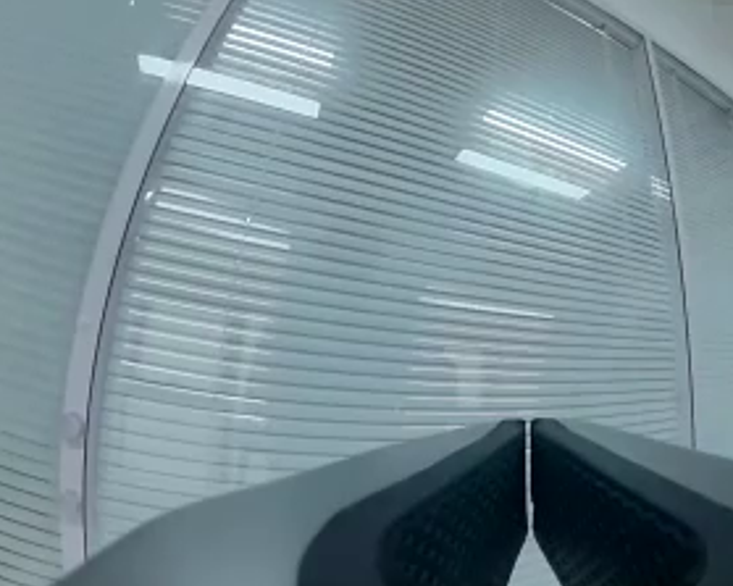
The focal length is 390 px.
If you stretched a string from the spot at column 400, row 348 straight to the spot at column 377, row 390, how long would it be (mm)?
71 millimetres
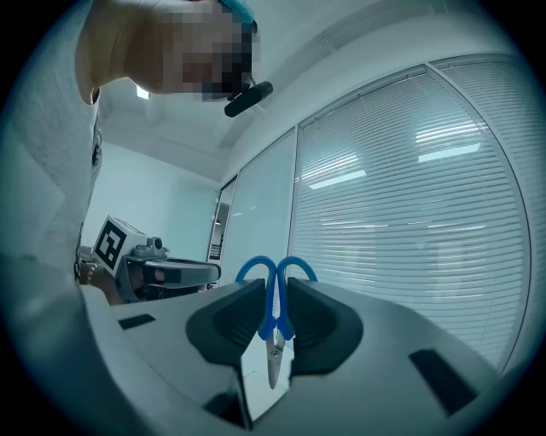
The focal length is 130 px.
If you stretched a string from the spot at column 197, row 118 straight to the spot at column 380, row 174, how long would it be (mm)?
2902 millimetres
